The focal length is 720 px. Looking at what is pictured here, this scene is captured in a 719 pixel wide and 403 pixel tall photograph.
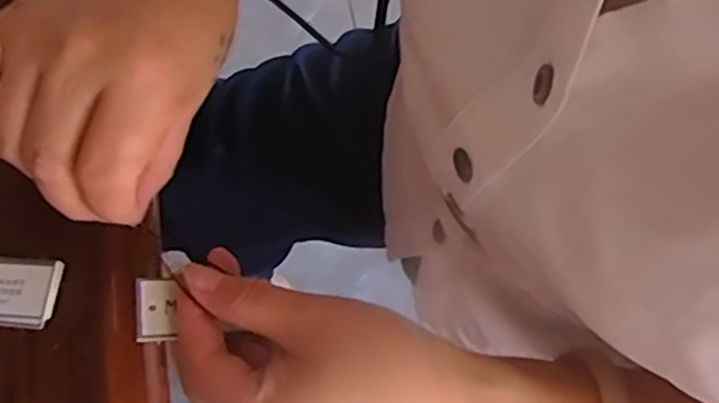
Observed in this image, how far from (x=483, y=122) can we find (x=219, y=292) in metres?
0.119

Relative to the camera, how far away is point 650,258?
0.688ft

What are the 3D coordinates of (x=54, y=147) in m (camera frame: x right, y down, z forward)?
(-0.106, -0.019, 0.250)

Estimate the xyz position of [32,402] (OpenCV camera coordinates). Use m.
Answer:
(-0.143, 0.088, 0.319)

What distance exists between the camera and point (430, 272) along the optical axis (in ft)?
1.372

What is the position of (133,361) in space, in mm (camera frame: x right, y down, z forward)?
(-101, 72, 327)

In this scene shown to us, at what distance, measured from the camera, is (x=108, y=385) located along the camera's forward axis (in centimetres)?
32.2

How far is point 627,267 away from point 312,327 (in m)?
0.110

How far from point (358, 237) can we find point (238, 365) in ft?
1.358

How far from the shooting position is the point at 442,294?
425 mm

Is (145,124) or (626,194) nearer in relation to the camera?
(626,194)

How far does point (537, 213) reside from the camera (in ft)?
0.787

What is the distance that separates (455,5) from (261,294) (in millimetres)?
128

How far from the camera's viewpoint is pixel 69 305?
0.332 metres

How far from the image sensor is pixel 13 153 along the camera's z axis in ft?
0.847

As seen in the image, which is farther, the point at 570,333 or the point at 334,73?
the point at 334,73

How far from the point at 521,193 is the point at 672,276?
55 mm

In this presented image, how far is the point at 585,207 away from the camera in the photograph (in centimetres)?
22.2

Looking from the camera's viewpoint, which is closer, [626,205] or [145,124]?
[626,205]

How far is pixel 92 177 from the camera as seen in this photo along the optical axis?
24.7cm

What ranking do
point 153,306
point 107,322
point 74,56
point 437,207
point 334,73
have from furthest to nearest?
1. point 334,73
2. point 437,207
3. point 107,322
4. point 153,306
5. point 74,56

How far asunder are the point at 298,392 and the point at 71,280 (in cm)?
14.2

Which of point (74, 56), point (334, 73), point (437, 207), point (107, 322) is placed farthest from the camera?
point (334, 73)
